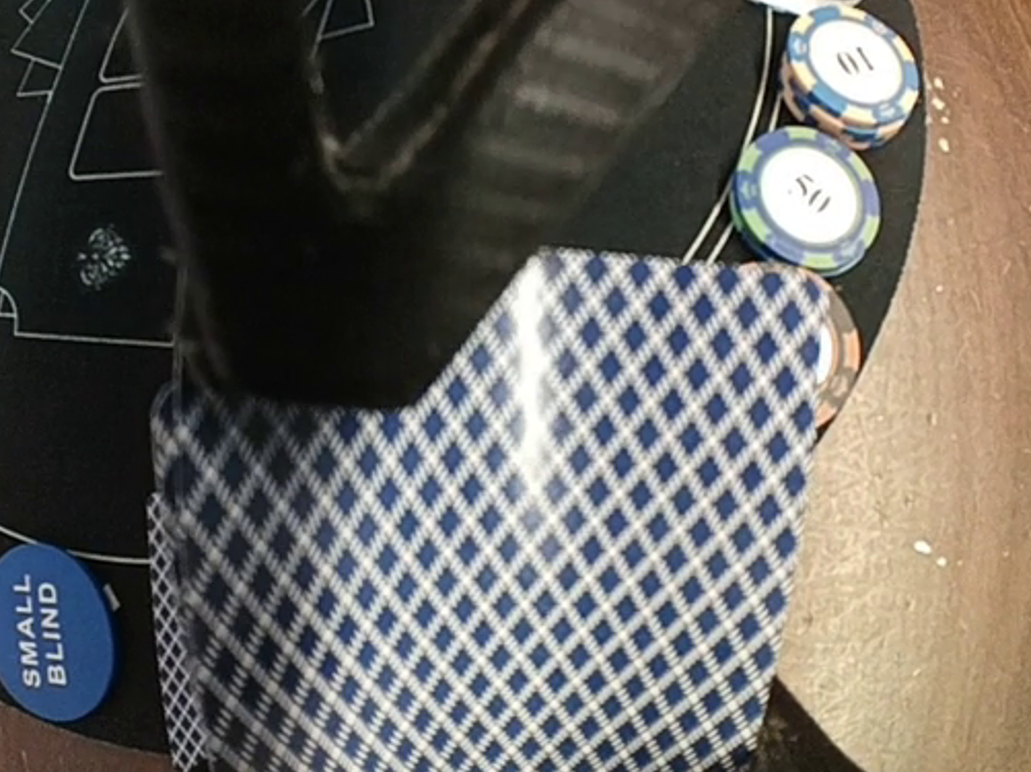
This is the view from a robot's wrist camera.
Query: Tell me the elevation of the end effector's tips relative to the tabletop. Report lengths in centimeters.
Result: 5.4 centimeters
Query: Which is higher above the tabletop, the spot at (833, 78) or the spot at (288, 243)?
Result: the spot at (288, 243)
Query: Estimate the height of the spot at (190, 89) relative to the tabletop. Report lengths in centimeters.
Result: 13.1 centimeters
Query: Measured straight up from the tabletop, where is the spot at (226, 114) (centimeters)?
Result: 13.0 centimeters
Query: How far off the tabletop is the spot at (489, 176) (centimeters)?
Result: 12.3 centimeters
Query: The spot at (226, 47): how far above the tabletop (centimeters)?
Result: 13.2 centimeters
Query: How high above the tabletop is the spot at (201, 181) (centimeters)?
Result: 12.7 centimeters
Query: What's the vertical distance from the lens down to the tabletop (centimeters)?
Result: 15.9 centimeters
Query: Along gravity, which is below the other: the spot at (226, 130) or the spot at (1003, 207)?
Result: the spot at (1003, 207)
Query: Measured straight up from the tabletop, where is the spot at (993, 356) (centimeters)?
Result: 0.0 centimeters
